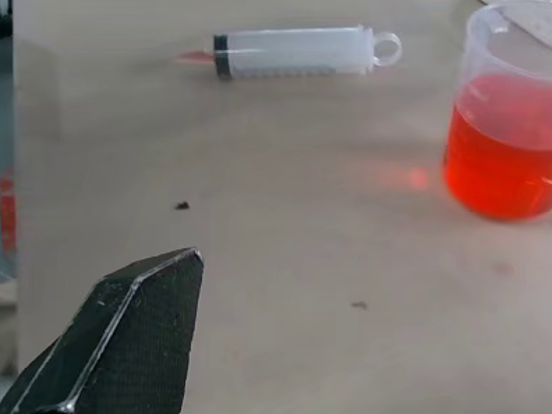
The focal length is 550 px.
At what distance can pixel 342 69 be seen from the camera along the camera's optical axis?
0.428m

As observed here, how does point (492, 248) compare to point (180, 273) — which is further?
point (492, 248)

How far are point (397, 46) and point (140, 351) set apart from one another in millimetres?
430

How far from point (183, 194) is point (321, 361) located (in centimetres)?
14.0

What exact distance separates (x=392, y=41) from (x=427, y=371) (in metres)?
0.308

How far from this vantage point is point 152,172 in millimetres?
357

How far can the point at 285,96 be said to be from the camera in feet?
1.344

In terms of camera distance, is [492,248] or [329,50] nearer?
[492,248]

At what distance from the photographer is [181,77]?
433 millimetres

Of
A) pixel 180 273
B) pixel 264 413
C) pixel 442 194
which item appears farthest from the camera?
pixel 442 194

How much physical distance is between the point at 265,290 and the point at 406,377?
0.278 ft

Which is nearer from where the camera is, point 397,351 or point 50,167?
point 397,351

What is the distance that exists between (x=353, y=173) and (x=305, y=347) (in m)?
0.129

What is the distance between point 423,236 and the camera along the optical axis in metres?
0.311

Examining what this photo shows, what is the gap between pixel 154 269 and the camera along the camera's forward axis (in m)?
0.084

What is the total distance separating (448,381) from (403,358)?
0.023 metres

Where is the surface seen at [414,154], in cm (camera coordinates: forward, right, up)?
(36.1, 9.2, 3.5)

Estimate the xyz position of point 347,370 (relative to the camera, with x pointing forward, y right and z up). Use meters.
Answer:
(0.253, 0.034, -0.077)

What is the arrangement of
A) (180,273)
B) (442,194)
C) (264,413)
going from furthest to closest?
(442,194)
(264,413)
(180,273)

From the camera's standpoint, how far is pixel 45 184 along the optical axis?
0.355 metres

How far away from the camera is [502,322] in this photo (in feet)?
0.876

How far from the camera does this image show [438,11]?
1.657 feet

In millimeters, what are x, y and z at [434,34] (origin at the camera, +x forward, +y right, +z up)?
(474, 138, 150)
